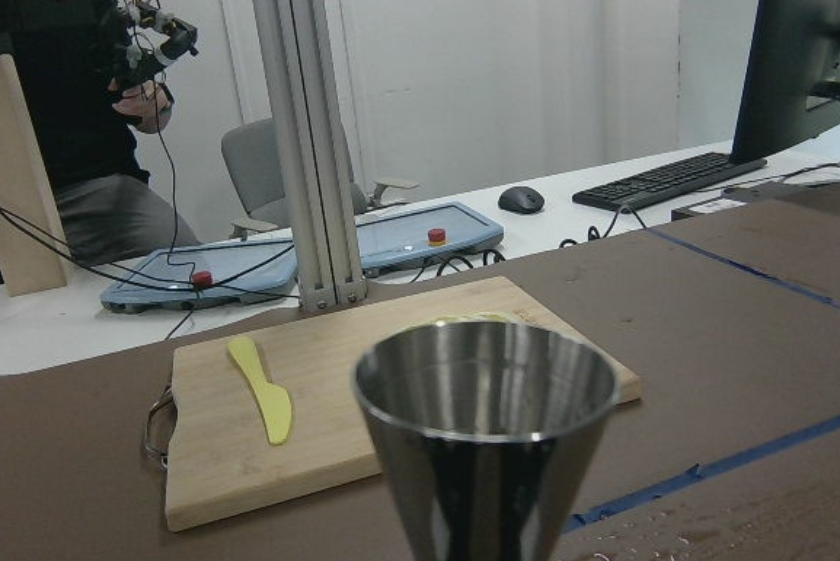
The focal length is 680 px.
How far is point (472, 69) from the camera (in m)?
2.727
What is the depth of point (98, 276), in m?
1.212
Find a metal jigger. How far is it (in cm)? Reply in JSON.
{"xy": [486, 411], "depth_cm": 20.4}
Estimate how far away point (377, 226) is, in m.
1.225
